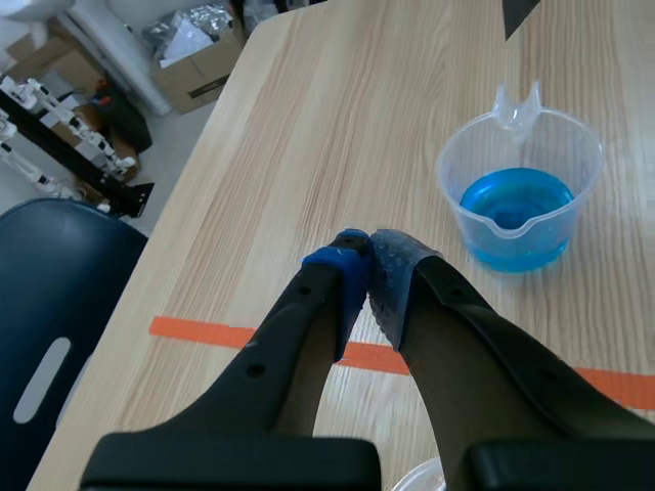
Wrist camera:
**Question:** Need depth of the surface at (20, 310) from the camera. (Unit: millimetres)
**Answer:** 492mm

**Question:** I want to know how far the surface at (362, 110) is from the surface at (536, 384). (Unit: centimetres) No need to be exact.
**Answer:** 44cm

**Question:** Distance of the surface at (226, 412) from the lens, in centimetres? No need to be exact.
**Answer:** 6cm

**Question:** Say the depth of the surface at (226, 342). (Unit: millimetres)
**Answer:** 360mm

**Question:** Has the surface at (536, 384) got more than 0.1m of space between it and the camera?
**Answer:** no

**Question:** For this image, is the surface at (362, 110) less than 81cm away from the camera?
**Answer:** yes

